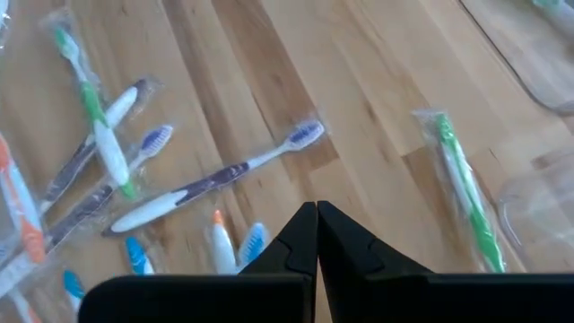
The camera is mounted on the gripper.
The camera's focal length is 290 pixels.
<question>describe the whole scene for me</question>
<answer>a black gripper is reaching in from the bottom over a wooden surface. a bunch of toothbrushes is scattered on the left, with a green and white one lying apart on the right. some clear plastic items sit along the right edge.</answer>
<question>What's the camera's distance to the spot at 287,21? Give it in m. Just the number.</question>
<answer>0.268</answer>
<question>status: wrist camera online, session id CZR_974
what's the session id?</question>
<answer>it's CZR_974</answer>
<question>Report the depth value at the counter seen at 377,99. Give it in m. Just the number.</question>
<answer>0.243</answer>
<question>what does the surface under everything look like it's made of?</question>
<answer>it looks like wood, with strips in lighter and darker browns.</answer>
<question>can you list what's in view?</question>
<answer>there are several toothbrushes, many in clear wrappers, some clear plastic items at the right, a tabletop and the black gripper.</answer>
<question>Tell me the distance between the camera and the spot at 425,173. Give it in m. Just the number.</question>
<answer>0.224</answer>
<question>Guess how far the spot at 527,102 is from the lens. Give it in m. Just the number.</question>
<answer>0.238</answer>
